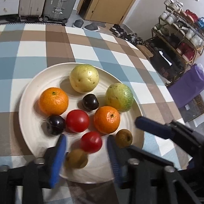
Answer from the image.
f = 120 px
Question: I'm curious how wide the red tomato at column 90, row 141 is. Reply in plain English.
Answer: Somewhere near 3.0 centimetres.

Question: how far between the red tomato at column 90, row 141 and the brown fruit at column 76, row 158
Reply in plain English.
Answer: Estimated: 2.7 centimetres.

Question: How far does the camera sit from the brown fruit at column 76, row 158? Reply in plain English.
Answer: Somewhere near 12.9 centimetres.

